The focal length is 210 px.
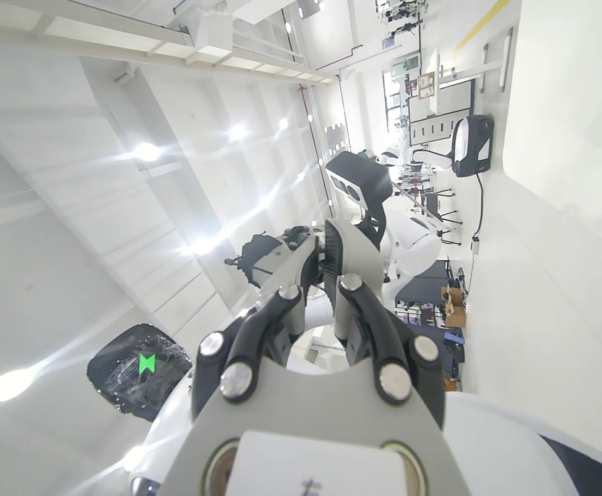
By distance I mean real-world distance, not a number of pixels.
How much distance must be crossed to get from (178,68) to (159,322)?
5.412 meters

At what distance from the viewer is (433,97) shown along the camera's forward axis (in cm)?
230.5

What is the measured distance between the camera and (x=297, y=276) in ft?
0.316

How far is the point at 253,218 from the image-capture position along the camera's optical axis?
604.6 cm

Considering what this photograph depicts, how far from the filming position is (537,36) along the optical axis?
337 mm

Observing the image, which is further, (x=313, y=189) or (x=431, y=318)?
(x=313, y=189)

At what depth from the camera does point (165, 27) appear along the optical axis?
3861mm

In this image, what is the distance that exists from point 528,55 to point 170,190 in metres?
5.397

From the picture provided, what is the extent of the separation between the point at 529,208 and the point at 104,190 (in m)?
5.911

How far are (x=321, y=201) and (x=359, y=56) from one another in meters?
4.818

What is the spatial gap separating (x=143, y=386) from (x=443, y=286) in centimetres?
490.9

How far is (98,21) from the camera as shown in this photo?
2.970 meters

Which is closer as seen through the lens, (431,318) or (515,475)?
(515,475)

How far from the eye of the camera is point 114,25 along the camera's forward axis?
3.142 metres

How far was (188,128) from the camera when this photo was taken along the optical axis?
4504 mm

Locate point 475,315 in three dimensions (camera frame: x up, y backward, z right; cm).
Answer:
(-137.2, -341.9, 256.0)

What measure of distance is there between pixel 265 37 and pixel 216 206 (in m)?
4.488

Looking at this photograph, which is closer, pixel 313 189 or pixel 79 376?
pixel 79 376

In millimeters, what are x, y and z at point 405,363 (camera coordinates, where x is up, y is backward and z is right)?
(-39, -62, 25)

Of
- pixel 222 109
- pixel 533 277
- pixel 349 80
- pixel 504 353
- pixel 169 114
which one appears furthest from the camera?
pixel 349 80

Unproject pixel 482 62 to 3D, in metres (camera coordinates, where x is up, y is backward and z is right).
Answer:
(1.900, -2.343, 1.826)

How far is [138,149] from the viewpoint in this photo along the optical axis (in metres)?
4.123

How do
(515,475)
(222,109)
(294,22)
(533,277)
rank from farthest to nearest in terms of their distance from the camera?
(294,22), (222,109), (533,277), (515,475)
